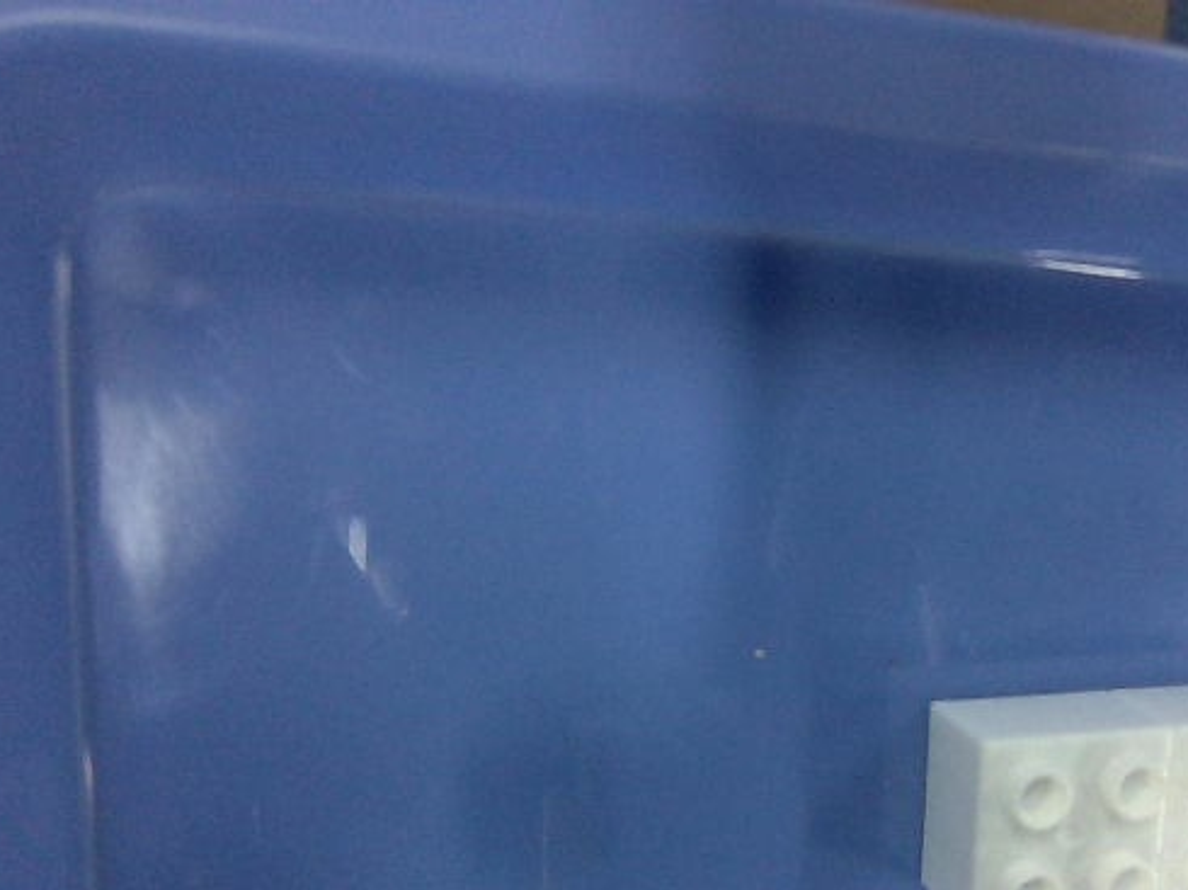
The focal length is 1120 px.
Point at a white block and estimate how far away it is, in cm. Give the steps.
Position in the image: (1046, 786)
Edge pixels: (927, 816), (1160, 816)
Span in the image = 1160 - 927 = 233 px
True span ≈ 3.5 cm
Distance from the camera = focal length × true span / span in the image = 1120 × 3.5 / 233 = 16.8 cm
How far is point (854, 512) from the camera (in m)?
0.171
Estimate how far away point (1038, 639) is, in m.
0.184
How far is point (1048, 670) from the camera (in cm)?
18.5
